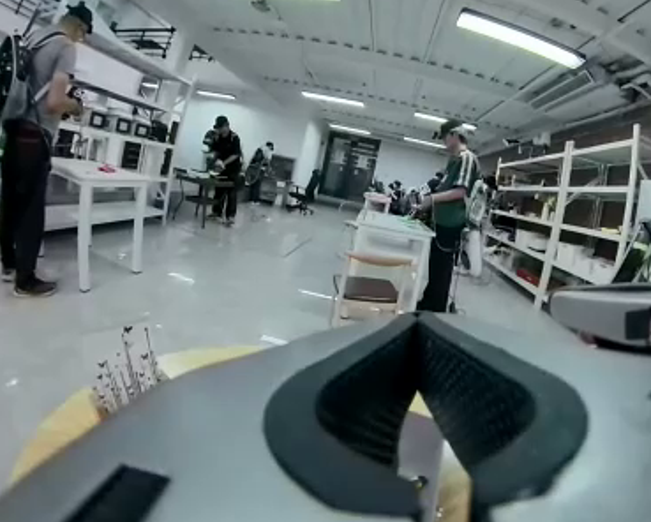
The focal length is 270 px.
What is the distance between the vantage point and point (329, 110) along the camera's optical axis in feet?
13.949

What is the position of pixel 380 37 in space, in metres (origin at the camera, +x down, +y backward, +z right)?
(-2.737, -2.518, 0.524)

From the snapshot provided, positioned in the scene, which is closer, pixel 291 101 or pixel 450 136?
pixel 450 136

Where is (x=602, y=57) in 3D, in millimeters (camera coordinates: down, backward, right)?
(-1922, -1183, 2716)

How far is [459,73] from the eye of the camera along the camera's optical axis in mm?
2724

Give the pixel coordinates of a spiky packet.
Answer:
(126, 367)

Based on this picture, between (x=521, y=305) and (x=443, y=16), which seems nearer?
(x=443, y=16)

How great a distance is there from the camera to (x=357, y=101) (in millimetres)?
3993

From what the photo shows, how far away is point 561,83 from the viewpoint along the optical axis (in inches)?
66.01

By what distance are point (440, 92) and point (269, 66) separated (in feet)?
10.180

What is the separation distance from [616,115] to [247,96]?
5.953 m

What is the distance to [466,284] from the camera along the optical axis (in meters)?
3.236

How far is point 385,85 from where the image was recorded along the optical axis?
369.9cm

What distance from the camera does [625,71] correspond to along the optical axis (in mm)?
1126

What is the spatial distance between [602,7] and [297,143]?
4668mm

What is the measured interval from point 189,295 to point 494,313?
2.805 meters

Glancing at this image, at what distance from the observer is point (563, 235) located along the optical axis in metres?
2.666
